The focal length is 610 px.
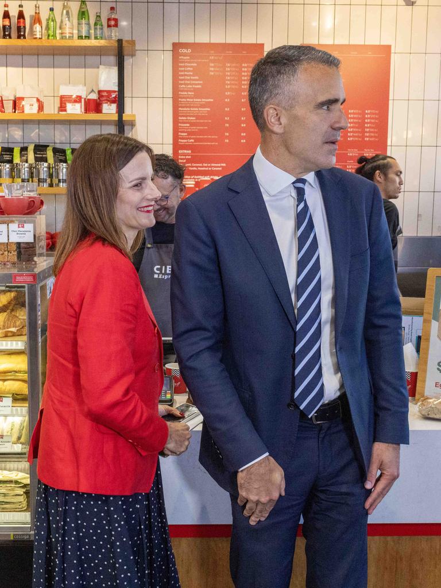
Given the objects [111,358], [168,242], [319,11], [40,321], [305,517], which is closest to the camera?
[111,358]

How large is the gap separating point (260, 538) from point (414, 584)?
92cm

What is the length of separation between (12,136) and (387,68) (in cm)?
296

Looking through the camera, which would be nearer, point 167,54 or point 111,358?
point 111,358

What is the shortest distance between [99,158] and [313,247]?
571mm

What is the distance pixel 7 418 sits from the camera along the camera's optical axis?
2436mm

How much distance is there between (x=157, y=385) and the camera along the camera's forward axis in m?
1.57

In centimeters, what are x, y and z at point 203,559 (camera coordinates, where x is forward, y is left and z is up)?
(207, 6, -90)

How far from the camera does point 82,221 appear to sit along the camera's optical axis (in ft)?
4.89

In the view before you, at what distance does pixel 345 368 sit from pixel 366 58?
3.94m

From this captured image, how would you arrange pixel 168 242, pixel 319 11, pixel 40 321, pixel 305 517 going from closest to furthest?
pixel 305 517 < pixel 40 321 < pixel 168 242 < pixel 319 11

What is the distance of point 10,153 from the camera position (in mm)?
4559

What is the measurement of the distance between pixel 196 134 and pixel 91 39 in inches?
40.7

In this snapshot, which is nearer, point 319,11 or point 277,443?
point 277,443

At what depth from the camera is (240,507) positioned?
4.89 feet

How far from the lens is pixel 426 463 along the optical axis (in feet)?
6.59

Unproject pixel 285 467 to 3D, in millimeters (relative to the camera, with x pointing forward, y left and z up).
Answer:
(1445, -153, -409)

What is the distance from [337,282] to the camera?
4.66ft

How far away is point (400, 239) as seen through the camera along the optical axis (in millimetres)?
4898

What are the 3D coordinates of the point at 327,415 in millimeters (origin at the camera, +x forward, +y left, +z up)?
(1454, -254, -288)

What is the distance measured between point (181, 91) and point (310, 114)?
354cm

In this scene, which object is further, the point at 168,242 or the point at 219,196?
the point at 168,242

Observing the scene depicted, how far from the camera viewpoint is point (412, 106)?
4816 mm
